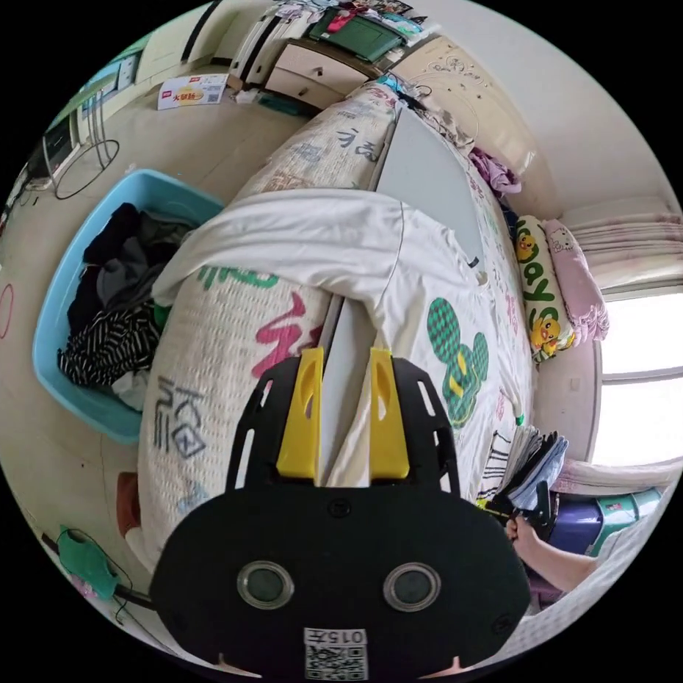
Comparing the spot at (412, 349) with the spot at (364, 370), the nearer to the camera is the spot at (364, 370).
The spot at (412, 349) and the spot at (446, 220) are 38.0 cm apart.
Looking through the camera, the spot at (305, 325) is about 22.3 cm away.
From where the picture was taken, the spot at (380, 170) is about 32.2 cm away.
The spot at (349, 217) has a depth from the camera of 26.4 cm.
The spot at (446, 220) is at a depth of 42.9 cm.
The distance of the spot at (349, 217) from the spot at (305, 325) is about 17.4 cm.
